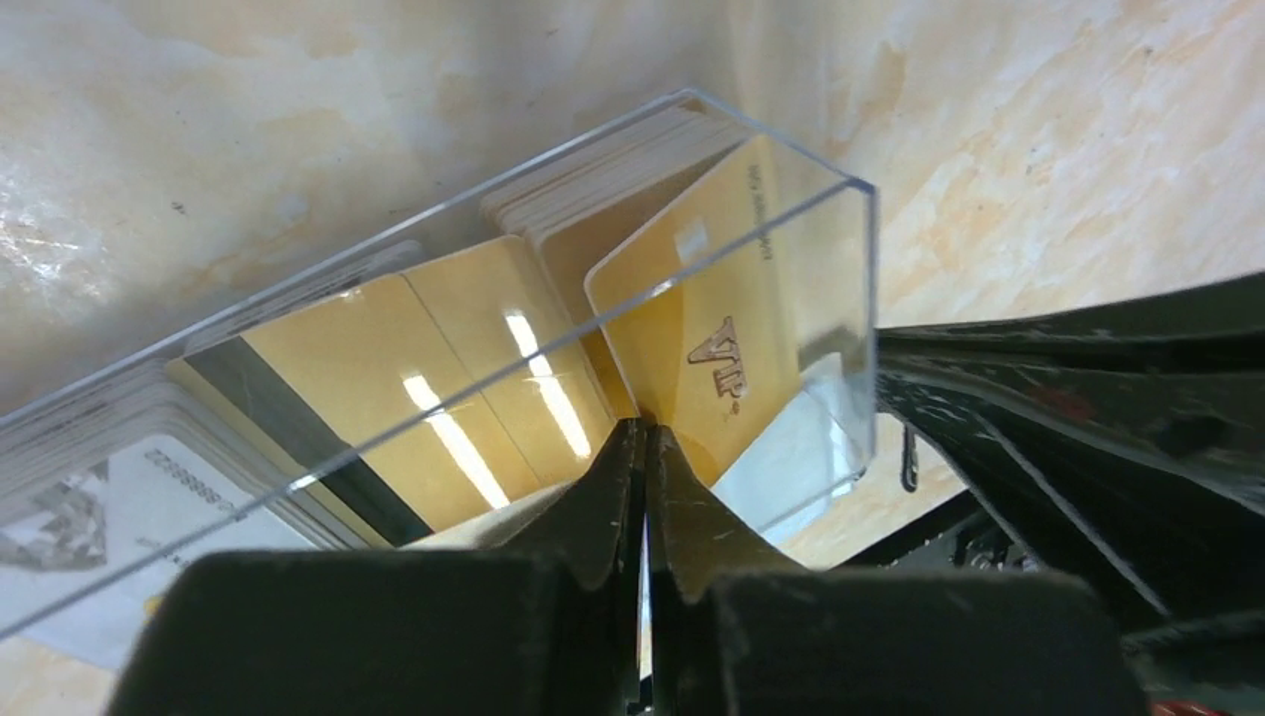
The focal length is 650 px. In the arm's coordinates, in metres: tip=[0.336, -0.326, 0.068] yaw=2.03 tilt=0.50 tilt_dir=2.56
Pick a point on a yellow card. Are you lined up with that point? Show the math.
Yellow card: at (704, 349)
Going straight down, the gripper lands at: (596, 373)
Gap right in the image: about 0.019 m
Gap up in the image: about 0.016 m
Image right, in the arm's axes = (cos(yaw), sin(yaw)) = (cos(2.03), sin(2.03)) = (-0.443, 0.896)
Image up, in the arm's axes = (-sin(yaw), cos(yaw)) = (-0.896, -0.443)
Move = gap right * image right + gap up * image up = 0.019 * (-0.443, 0.896) + 0.016 * (-0.896, -0.443) = (-0.023, 0.010) m
New position = tip + move = (0.336, -0.326) + (-0.023, 0.010) = (0.313, -0.316) m
Distance to move = sqrt((-0.023)^2 + 0.010^2) = 0.025 m
Lined up (within 0.02 m)? 0.025 >= 0.02, so no
